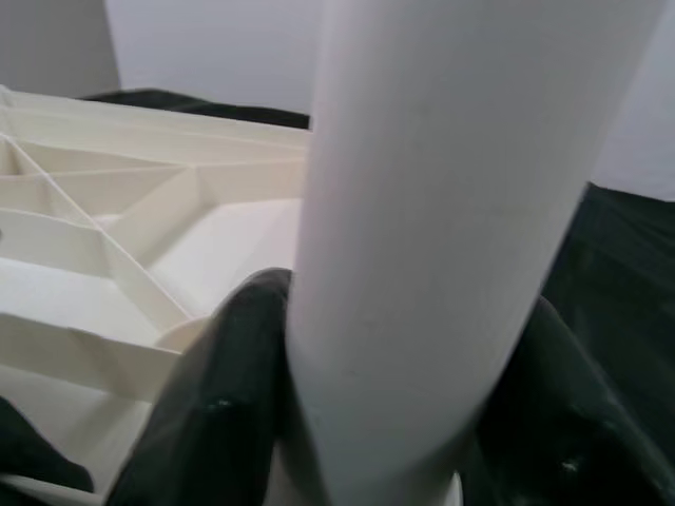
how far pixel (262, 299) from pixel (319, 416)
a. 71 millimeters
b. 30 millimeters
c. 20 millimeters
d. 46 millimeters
c
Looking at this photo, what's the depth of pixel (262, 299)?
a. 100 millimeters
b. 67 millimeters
b
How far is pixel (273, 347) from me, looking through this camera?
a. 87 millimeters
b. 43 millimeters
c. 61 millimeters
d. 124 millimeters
c
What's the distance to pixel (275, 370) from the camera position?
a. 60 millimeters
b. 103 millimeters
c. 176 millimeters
a
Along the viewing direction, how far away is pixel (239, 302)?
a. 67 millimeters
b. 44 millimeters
a
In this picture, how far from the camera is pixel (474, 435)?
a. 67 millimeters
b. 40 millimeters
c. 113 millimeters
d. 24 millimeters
a
